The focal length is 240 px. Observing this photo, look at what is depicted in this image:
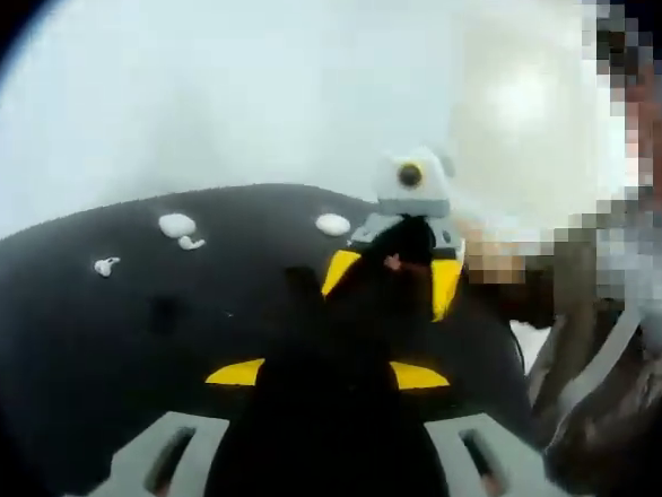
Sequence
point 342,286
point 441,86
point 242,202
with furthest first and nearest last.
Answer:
1. point 441,86
2. point 242,202
3. point 342,286

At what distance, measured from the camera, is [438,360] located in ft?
0.519

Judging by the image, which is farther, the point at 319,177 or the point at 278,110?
the point at 319,177

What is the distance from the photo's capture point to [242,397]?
70 mm

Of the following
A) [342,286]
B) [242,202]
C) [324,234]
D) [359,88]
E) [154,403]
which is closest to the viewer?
[154,403]

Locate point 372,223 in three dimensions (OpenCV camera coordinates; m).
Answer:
(0.041, -0.025, 0.234)

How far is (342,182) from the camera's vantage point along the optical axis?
34.83 inches

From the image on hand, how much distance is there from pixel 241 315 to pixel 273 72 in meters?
0.716

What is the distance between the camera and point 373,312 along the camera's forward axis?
20.6 centimetres

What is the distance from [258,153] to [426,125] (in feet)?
1.849

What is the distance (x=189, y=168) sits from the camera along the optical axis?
1.634 ft

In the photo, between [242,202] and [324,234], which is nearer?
[324,234]

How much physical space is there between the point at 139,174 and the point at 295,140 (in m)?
0.542

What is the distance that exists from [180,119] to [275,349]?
0.552 metres

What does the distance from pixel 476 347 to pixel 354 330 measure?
11.9cm

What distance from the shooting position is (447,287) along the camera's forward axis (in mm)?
139

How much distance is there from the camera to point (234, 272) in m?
0.220

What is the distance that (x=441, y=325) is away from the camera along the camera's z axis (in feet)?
0.667

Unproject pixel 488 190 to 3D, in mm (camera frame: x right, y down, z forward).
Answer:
(542, -202, 675)

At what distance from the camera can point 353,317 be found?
0.633 feet

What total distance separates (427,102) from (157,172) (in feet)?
2.724

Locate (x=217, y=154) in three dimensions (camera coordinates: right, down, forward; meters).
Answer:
(-0.303, -0.254, 0.554)

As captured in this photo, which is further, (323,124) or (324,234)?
(323,124)
